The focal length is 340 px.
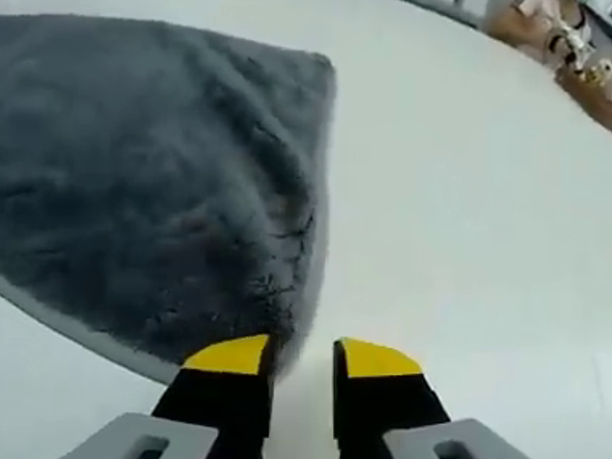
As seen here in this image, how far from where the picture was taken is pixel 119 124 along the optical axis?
0.191m

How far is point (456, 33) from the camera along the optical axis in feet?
2.345

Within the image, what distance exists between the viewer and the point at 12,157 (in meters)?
0.149

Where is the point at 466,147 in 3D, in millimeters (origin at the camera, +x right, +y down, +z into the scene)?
(149, -72, 284)

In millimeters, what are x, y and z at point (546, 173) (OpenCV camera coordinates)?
(266, -52, 305)

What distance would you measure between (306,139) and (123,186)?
12.1 cm

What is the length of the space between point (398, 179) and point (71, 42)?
1.152 feet

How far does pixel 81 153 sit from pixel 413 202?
0.210 metres

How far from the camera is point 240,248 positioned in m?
0.156

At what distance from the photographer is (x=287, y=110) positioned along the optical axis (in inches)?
9.48

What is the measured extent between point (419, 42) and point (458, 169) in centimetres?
38.6

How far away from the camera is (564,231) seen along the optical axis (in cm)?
24.3

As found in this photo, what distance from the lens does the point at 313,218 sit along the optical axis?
18.0 centimetres

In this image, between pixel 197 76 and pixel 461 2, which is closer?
pixel 197 76

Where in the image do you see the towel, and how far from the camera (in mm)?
(97, 169), 164 mm

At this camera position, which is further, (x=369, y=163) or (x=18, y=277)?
(x=369, y=163)

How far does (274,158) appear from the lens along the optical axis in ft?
0.655

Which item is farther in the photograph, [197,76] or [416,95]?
[416,95]
